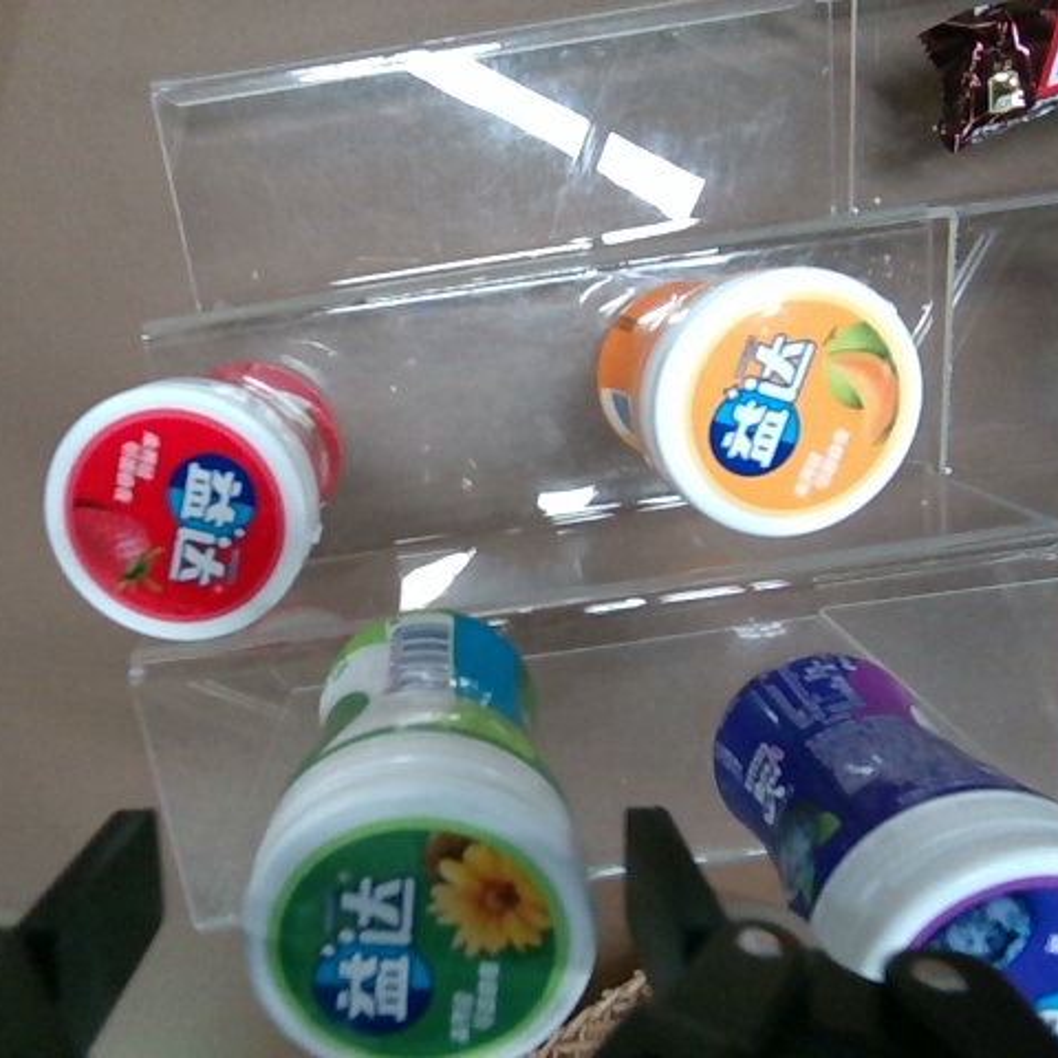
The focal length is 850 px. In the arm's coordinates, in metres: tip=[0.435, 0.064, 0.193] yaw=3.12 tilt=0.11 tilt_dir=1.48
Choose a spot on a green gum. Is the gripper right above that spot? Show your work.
Green gum: pixel (417, 871)
Spot straight below the gripper: (399, 822)
Error right in the image ≈ 0.005 m
Error up in the image ≈ 0.009 m, ignoring height (the point only appears below the landing spot because of the viewpoint)
Image right, in the arm's axes = (cos(yaw), sin(yaw)) = (cos(3.12), sin(3.12)) = (-1.000, 0.022)
Image up, in the arm's axes = (-sin(yaw), cos(yaw)) = (-0.022, -1.000)
Move = error right × image right + error up × image up = 0.005 × (-1.000, 0.022) + 0.009 × (-0.022, -1.000) = (-0.005, -0.009) m
Target = tip + move = (0.435, 0.064) + (-0.005, -0.009) = (0.430, 0.055) m
Distance to move = √((-0.005)² + (-0.009)²) = 0.010 m
Lined up (within 0.02 m)? 0.010 < 0.02, so yes
